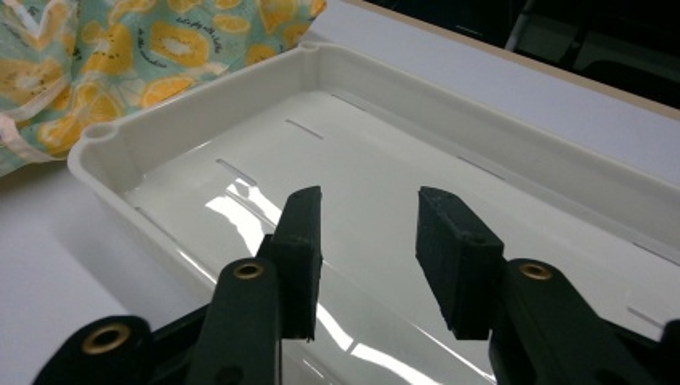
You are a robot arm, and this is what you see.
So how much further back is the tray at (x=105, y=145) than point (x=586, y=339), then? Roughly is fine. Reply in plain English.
12 cm behind.
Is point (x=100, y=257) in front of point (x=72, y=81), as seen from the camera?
yes
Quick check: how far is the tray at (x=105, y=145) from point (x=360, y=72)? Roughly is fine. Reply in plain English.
Straight line: 18 cm.
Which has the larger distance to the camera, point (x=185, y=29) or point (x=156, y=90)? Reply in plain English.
Farther: point (x=185, y=29)
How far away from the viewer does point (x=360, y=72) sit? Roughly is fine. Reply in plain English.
28 cm, roughly.
